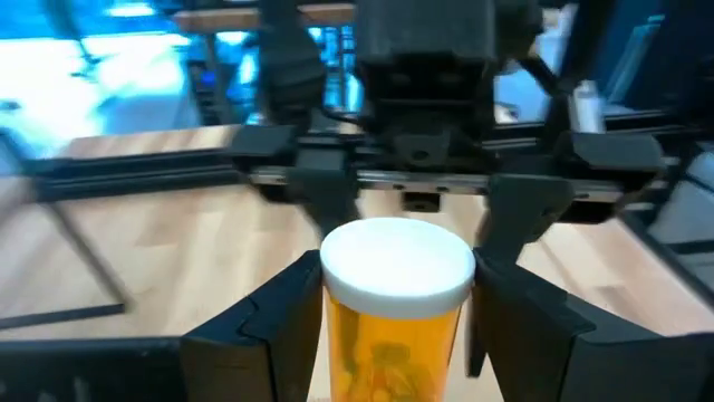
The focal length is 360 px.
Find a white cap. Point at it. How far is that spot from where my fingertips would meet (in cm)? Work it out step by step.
Where the fingertips would meet: at (394, 267), depth ≈ 11.0 cm
White cap: at (397, 261), depth ≈ 9.9 cm
Forward = object depth − fingertip depth = 9.9 − 11.0 = -1.1 cm
Right of the fingertips ≈ 0.0 cm
Down from the fingertips ≈ -0.3 cm
Straight-line distance = √(forward² + right² + down²) = √((-1.1)² + 0.0² + (-0.3)²) = 1.1 cm
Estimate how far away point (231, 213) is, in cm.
43.3
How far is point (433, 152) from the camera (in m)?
0.156
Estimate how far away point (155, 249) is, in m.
0.388
